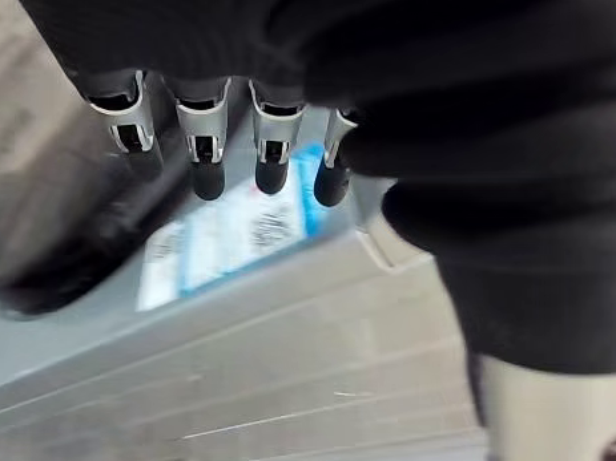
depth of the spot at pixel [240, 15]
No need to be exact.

Around 6 centimetres

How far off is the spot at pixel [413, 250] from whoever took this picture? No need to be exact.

Around 13 centimetres

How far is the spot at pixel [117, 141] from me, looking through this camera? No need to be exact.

Around 15 centimetres

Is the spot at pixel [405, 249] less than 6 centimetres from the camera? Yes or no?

No

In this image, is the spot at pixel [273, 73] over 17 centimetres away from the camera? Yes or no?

No

